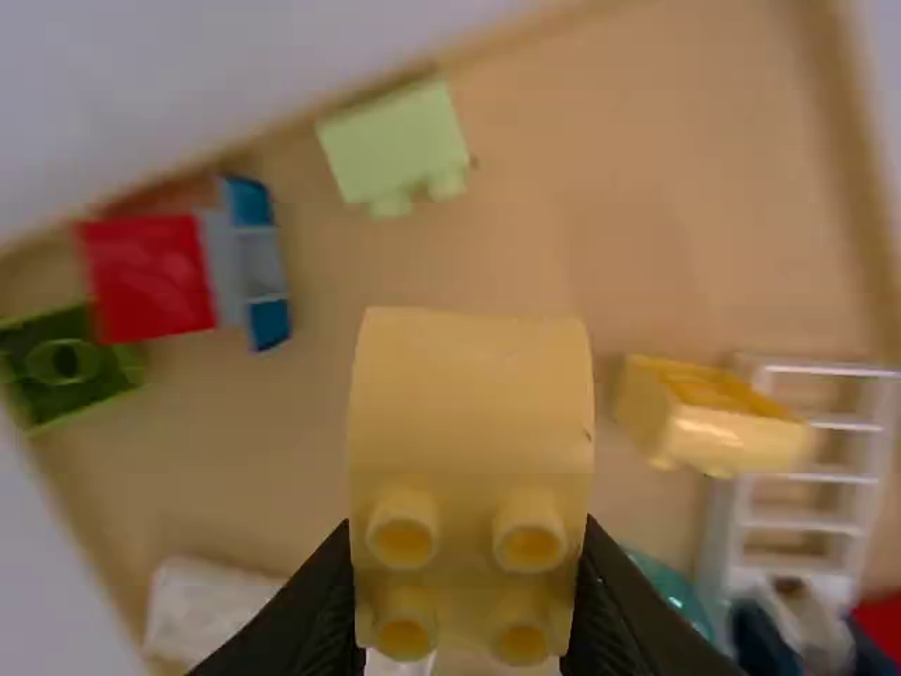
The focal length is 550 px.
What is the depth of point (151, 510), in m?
0.198
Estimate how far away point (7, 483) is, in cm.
20.3
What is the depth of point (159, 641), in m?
0.199
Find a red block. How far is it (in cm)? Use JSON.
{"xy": [148, 271], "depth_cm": 15.0}
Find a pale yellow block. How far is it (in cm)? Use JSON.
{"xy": [470, 421], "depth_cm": 7.5}
